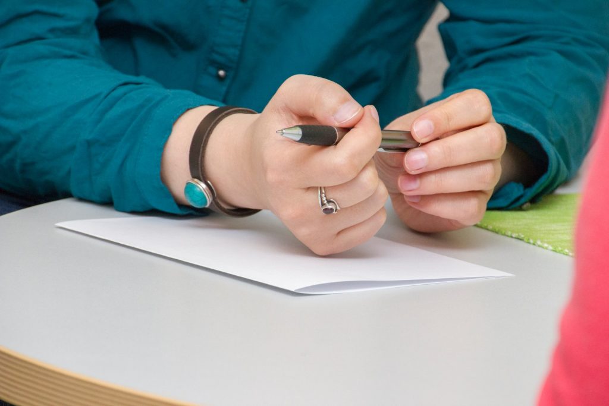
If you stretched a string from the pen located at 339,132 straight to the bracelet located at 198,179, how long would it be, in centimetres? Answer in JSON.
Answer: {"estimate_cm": 12.9}
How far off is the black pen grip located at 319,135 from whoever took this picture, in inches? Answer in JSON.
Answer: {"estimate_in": 20.5}
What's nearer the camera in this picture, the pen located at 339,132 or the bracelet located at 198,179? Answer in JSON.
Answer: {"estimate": "pen"}
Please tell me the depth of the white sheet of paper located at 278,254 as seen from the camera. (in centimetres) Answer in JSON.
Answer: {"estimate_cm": 56.7}
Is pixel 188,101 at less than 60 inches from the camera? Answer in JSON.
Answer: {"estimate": true}
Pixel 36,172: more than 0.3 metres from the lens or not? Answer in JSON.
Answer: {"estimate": true}
